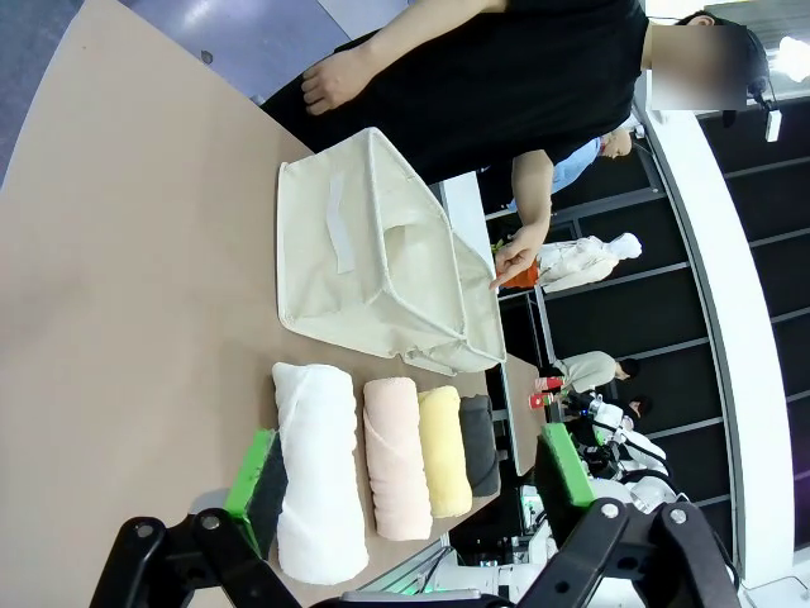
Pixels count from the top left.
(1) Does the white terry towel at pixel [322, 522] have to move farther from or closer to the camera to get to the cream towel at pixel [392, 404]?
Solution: farther
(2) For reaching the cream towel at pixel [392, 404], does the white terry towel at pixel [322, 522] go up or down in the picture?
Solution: up
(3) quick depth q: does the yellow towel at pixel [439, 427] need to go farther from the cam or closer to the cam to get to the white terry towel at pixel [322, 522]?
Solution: closer
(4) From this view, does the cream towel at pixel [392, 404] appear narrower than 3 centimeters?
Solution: no
